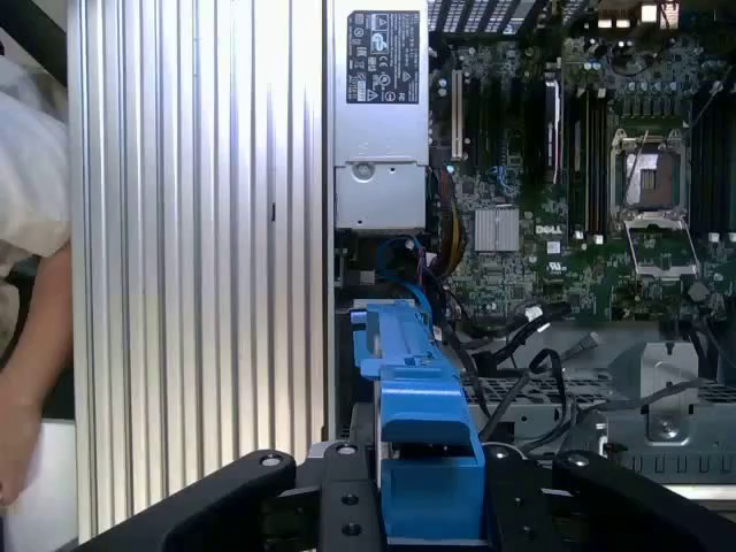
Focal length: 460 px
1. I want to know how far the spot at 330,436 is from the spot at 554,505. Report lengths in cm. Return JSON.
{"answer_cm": 23.0}
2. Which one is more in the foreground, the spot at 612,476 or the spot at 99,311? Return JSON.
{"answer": "spot at 612,476"}
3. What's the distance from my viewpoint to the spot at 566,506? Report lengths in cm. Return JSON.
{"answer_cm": 10.7}
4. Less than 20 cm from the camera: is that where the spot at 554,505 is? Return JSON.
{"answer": true}
